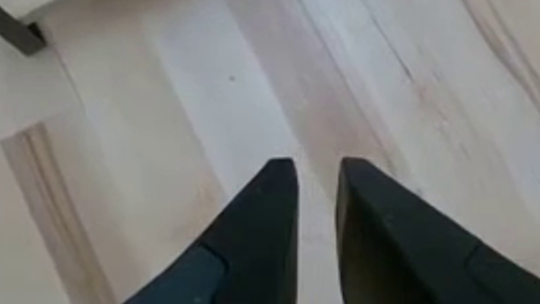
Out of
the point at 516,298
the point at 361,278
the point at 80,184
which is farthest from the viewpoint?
the point at 80,184

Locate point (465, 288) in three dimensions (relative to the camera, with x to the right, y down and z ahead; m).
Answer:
(0.019, 0.013, 0.067)

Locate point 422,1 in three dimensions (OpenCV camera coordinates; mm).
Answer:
(79, -78, 340)

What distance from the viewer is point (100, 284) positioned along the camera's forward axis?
32.0cm

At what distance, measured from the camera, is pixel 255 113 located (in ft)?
1.084

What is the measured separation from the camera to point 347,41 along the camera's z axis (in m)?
0.336

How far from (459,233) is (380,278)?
1.1cm

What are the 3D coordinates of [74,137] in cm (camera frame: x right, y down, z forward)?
(-9.6, -0.7, 32.4)

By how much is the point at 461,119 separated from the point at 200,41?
137mm

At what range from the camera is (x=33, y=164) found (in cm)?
32.2

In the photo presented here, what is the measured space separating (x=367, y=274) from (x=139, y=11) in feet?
0.881

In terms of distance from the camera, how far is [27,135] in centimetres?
32.3

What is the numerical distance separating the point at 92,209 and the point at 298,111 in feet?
0.363

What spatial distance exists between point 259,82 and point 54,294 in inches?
5.53

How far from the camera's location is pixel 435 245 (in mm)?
76

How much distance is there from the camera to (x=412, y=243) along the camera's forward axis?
7.6cm

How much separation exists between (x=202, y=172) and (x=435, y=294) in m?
0.265

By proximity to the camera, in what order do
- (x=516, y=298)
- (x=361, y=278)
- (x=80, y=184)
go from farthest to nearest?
(x=80, y=184) → (x=361, y=278) → (x=516, y=298)

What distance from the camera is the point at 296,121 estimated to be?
13.04 inches

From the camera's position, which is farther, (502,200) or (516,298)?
(502,200)

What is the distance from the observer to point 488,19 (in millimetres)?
341

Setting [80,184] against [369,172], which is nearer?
[369,172]

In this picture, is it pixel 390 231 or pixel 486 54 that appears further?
pixel 486 54
